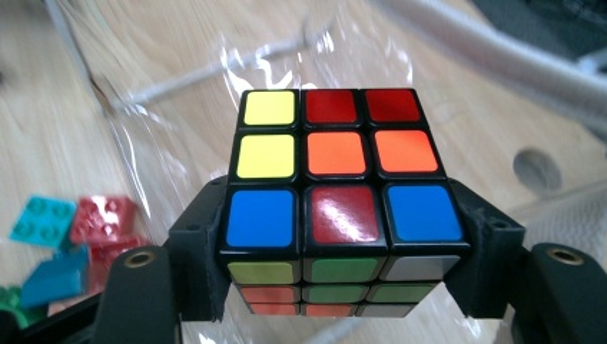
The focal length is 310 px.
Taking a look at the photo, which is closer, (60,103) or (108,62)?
(60,103)

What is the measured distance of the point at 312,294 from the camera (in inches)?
3.47

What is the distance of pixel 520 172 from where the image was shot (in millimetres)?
292

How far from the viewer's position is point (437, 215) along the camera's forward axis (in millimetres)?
73

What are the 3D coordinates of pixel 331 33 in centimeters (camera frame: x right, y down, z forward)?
(3.0, -14.4, 32.0)

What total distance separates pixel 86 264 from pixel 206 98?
15.7 cm

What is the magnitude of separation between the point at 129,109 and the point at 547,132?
0.40m

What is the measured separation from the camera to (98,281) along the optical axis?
0.20 m

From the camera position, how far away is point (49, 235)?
203 mm

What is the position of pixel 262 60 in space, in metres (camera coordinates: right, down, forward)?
(-0.038, -0.107, 0.297)

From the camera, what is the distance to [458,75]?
0.33 m

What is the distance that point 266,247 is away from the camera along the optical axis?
0.229ft

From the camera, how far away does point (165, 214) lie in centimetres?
23.7

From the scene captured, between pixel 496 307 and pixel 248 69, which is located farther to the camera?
pixel 248 69

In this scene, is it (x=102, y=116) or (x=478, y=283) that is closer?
(x=478, y=283)

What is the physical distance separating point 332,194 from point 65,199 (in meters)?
0.24

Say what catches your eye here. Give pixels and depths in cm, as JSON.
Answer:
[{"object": "bag", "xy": [179, 92], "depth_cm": 27.5}, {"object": "cube", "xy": [337, 194], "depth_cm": 7.7}]

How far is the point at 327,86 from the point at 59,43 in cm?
24.7
